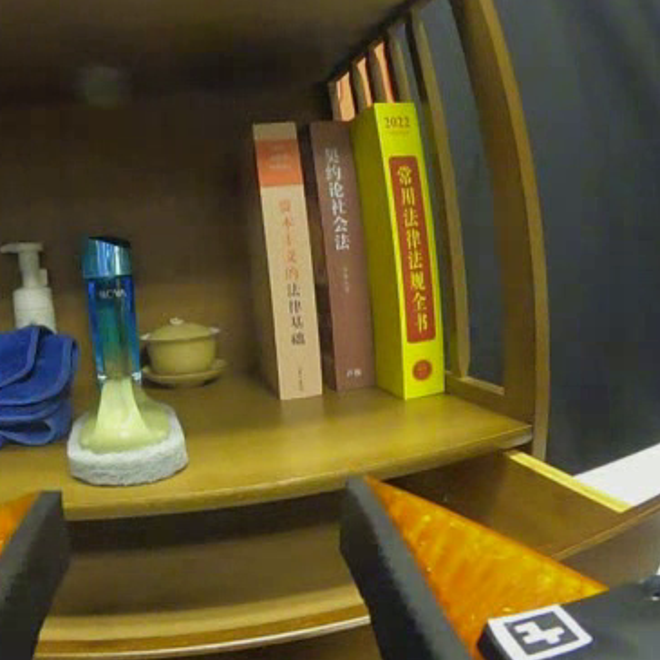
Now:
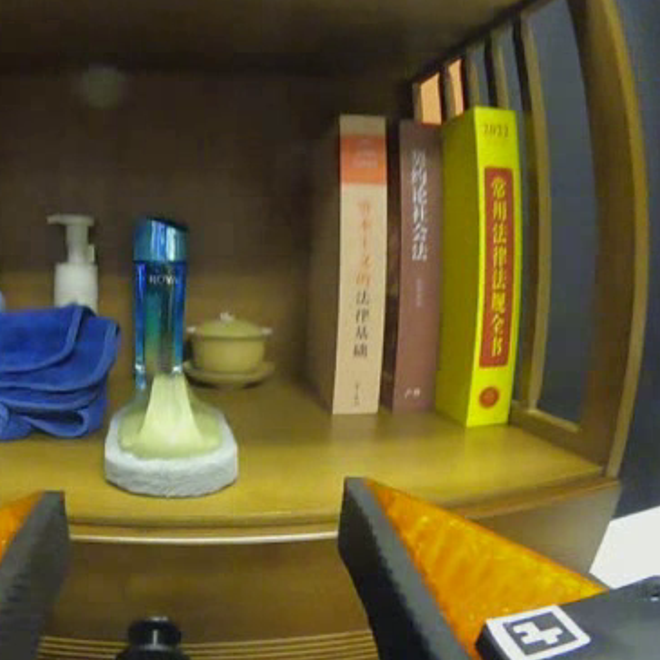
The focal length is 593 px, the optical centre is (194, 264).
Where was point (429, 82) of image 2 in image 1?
[341, 80]
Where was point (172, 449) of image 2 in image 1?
[124, 442]
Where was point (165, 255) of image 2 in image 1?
[112, 271]
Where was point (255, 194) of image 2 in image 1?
[190, 204]
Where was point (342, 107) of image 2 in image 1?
[257, 116]
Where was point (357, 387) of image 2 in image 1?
[300, 373]
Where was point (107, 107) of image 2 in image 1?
[43, 137]
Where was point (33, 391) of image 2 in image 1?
[2, 406]
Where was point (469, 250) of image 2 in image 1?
[385, 237]
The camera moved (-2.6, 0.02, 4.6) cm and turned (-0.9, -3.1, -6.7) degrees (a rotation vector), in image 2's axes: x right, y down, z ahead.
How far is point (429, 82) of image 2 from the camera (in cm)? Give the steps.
Same point in image 1: (341, 80)
Lens distortion: too large to triangulate
Depth by eye ≈ 64.2 cm
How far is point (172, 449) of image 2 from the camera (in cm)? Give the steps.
Same point in image 1: (124, 442)
Lens distortion: too large to triangulate
Depth by eye ≈ 32.4 cm
